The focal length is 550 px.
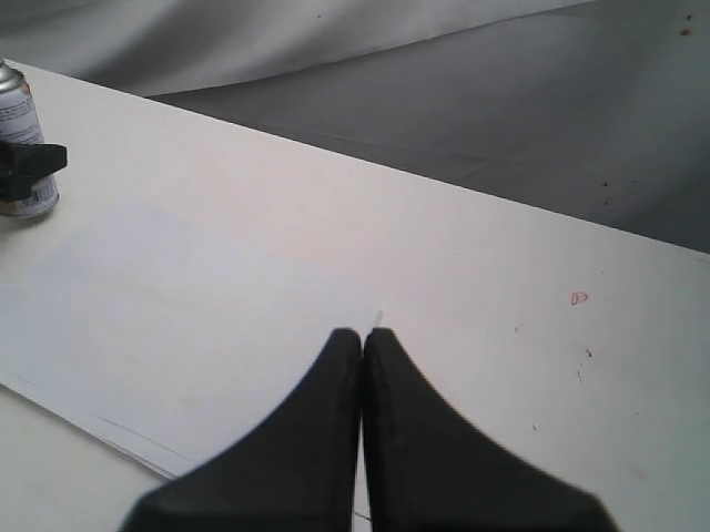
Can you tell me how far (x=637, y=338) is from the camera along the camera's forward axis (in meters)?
0.50

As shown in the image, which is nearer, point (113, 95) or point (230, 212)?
point (230, 212)

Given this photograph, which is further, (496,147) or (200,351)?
(496,147)

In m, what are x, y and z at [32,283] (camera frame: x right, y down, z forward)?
(-0.287, 0.035, 0.492)

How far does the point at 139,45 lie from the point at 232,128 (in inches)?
15.37

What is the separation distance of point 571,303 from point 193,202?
1.327 feet

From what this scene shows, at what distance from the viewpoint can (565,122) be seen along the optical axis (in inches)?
33.30

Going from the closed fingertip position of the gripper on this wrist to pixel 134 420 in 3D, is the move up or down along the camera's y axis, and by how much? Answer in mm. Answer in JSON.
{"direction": "down", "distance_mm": 94}

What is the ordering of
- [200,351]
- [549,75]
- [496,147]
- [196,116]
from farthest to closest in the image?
[496,147], [549,75], [196,116], [200,351]

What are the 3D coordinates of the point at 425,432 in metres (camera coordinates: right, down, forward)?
(0.010, 0.026, 0.075)

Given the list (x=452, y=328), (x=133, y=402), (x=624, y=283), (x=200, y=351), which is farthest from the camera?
(x=624, y=283)

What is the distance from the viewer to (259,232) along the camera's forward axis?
57.0 cm

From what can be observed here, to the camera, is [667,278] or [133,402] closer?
[133,402]

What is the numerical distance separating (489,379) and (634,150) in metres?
0.55

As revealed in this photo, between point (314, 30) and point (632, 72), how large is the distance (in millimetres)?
476

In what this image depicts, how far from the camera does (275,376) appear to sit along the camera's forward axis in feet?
1.44

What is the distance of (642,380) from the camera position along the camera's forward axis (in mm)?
464

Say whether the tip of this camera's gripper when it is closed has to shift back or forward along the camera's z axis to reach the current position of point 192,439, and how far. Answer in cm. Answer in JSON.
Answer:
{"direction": "forward", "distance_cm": 27.2}

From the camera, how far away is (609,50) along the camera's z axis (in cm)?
76.0

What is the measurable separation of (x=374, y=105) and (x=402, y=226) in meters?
0.41

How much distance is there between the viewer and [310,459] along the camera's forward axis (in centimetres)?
6.6

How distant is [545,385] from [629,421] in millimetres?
66

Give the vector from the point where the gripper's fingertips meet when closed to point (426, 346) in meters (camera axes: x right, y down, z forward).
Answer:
(0.061, 0.055, 0.354)

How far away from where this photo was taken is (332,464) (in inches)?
2.56

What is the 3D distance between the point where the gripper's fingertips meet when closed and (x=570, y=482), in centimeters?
34.0

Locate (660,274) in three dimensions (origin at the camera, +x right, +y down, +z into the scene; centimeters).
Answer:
(31.5, 3.1, 56.8)

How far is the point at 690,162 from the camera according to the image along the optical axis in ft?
2.67
